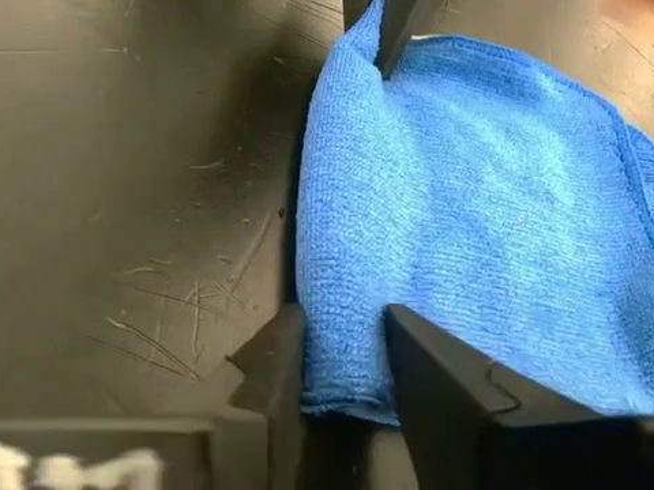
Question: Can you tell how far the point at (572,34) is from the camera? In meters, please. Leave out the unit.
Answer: 0.232

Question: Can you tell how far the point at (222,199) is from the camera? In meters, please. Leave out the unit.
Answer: 0.110

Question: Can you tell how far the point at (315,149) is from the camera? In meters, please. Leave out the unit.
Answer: 0.116

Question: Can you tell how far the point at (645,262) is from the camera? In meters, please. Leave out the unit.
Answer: 0.159

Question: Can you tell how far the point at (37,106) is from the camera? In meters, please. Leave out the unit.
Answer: 0.099

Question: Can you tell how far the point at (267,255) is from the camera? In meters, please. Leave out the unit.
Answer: 0.108

